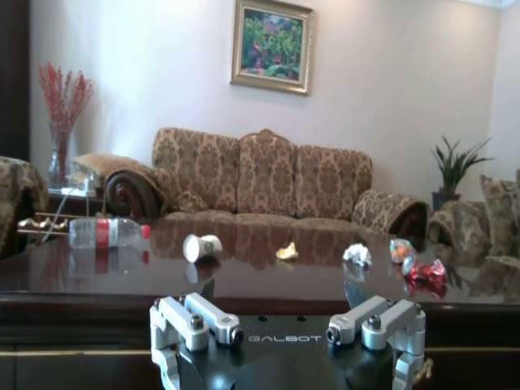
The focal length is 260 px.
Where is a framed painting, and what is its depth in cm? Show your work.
Location: (273, 30)
Endpoints: (233, 43), (311, 49)
Size in pixels = √((311 - 233)² + (49 - 43)²) = 78 px
Physical size ≈ 79.5 cm
Depth = focal length · physical size / size in pixels = 260 · 79.5 / 78 = 265.0 cm
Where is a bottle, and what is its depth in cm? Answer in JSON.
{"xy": [89, 233], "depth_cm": 74.1}
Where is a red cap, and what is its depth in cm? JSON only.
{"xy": [145, 229], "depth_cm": 83.1}
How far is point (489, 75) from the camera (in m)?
3.00
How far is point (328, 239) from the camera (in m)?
1.13
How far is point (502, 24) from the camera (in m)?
2.98
